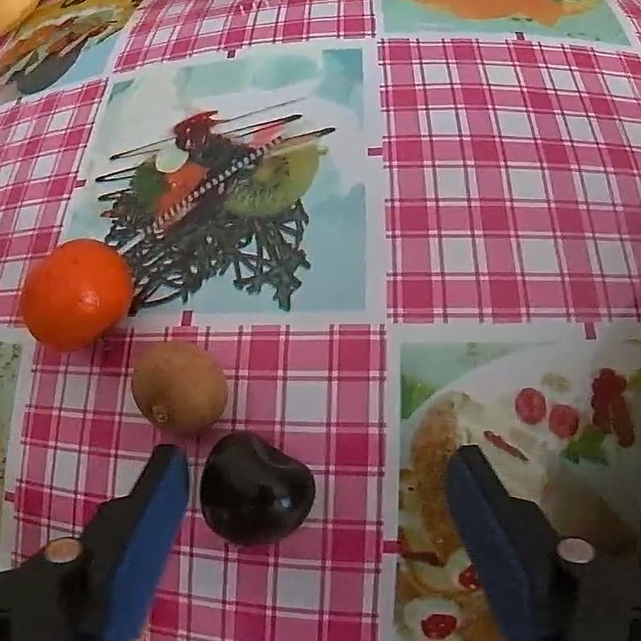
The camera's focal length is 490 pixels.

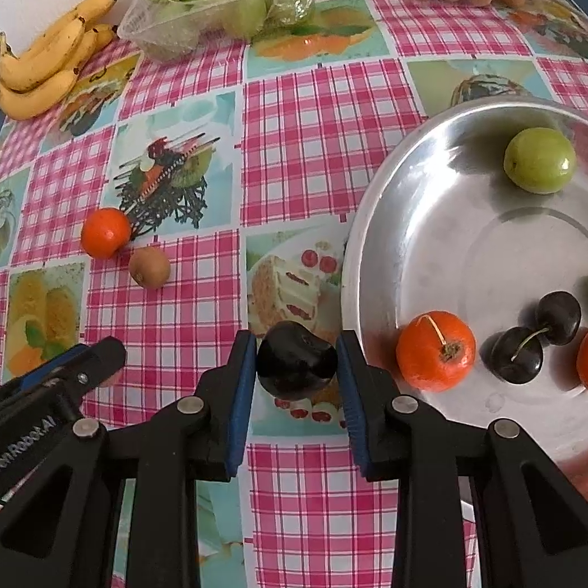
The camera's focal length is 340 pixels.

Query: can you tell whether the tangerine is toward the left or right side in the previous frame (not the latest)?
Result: Left.
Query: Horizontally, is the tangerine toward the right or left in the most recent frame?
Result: Left.
